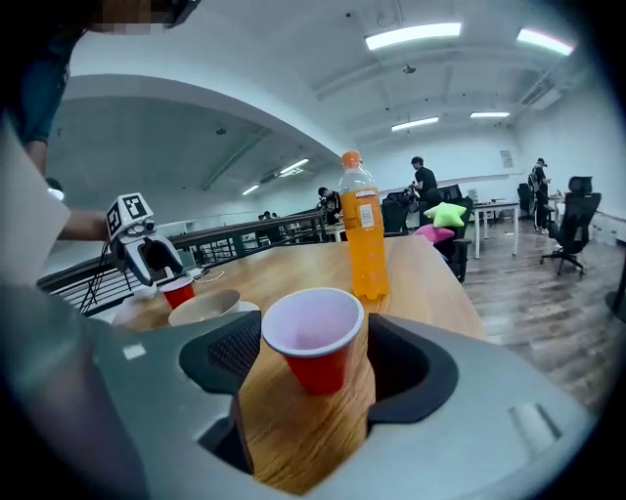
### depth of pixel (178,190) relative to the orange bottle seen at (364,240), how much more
~4.44 m

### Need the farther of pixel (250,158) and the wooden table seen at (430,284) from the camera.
pixel (250,158)

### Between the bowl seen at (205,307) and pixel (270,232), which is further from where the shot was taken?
pixel (270,232)

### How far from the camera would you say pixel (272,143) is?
~3.83 m

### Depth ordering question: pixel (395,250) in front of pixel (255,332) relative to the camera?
no

